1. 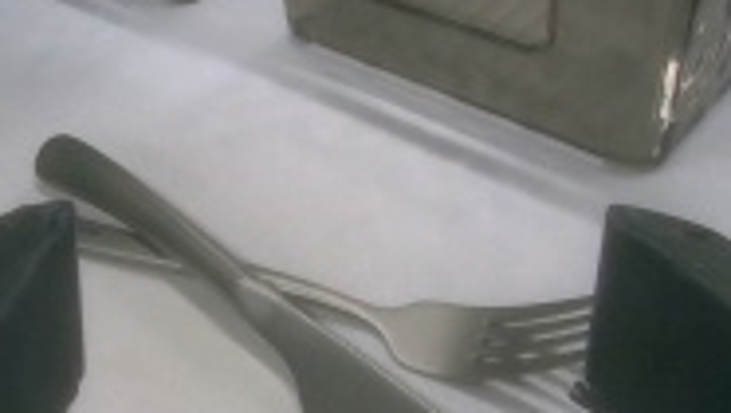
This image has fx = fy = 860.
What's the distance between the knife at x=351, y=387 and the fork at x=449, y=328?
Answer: 31 millimetres
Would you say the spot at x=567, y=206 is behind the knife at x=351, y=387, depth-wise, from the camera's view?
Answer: yes
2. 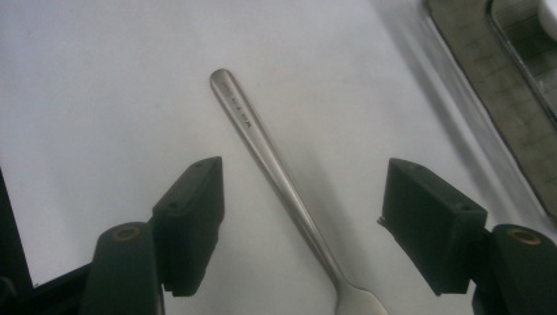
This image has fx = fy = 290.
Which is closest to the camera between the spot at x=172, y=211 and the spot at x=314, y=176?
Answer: the spot at x=172, y=211
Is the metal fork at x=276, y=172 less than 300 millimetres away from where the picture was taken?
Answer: yes
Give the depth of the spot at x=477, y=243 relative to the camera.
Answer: 68 millimetres
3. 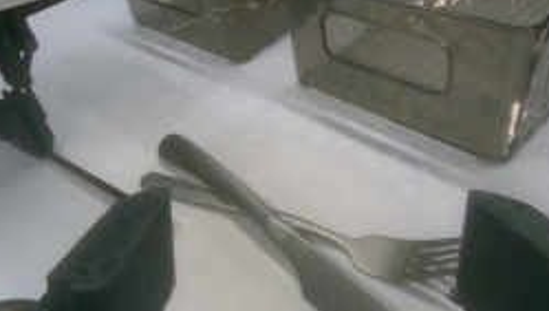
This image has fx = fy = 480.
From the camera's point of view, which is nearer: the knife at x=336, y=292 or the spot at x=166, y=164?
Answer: the knife at x=336, y=292
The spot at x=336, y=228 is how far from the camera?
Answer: 235 millimetres
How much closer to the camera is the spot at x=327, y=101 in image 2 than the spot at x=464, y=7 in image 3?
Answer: 225 millimetres
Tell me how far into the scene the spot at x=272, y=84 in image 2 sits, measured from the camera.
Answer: 157 millimetres
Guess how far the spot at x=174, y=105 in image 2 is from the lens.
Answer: 156 millimetres
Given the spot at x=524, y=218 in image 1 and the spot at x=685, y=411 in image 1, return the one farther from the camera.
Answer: the spot at x=524, y=218 in image 1
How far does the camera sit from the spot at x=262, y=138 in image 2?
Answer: 152 millimetres
